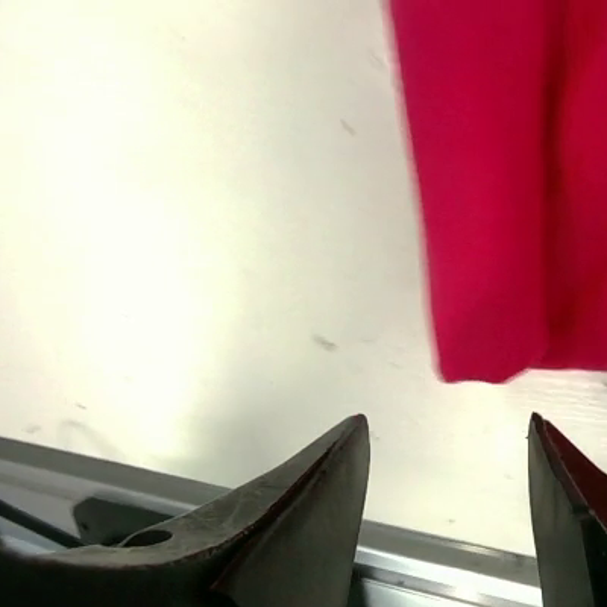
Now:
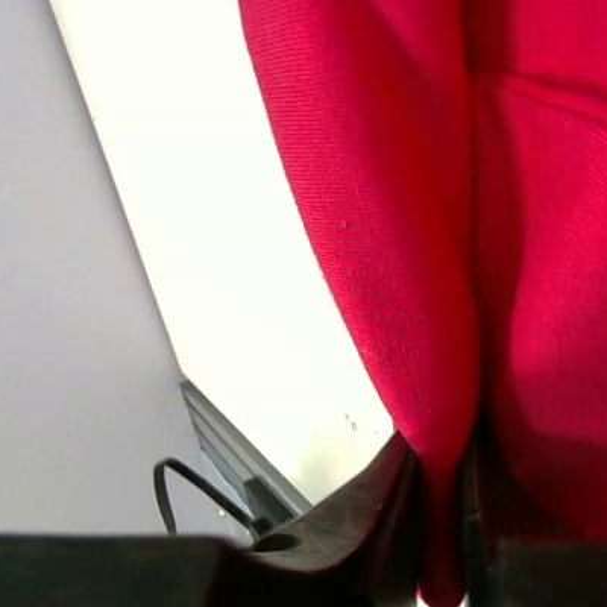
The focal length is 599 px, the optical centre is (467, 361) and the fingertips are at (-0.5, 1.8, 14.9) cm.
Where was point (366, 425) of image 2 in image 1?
[356, 342]
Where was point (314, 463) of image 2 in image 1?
[239, 432]
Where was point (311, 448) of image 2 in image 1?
[240, 409]
